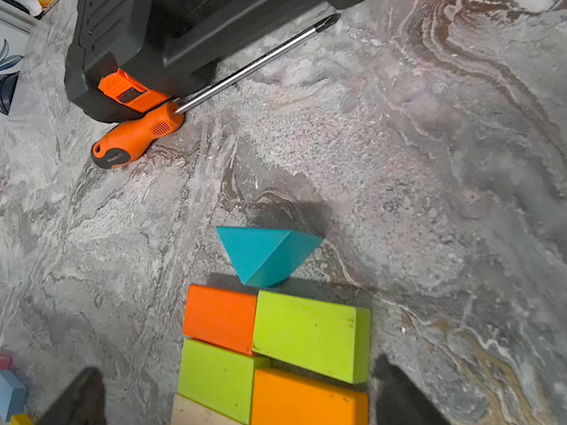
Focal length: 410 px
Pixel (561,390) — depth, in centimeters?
About 16.1cm.

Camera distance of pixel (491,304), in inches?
About 7.0in.

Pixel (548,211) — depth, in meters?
About 0.170m.

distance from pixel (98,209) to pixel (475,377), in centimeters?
About 34.9cm.

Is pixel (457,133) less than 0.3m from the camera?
Yes.

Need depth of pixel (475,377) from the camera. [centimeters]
About 17.8cm.

